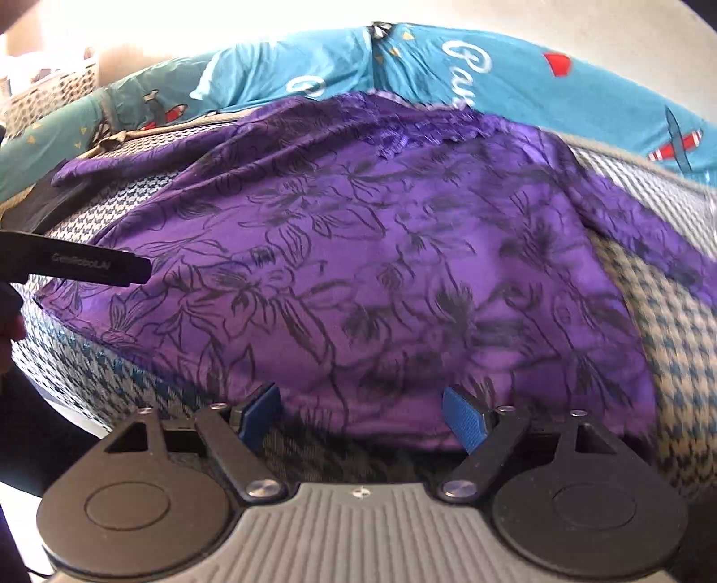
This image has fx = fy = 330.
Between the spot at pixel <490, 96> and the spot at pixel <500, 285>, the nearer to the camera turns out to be the spot at pixel <500, 285>.
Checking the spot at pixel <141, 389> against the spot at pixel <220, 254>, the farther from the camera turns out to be the spot at pixel <220, 254>.
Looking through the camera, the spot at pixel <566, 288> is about 185 millimetres away.
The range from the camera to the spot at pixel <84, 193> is 350 millimetres.
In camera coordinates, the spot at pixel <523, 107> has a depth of 450 millimetres.
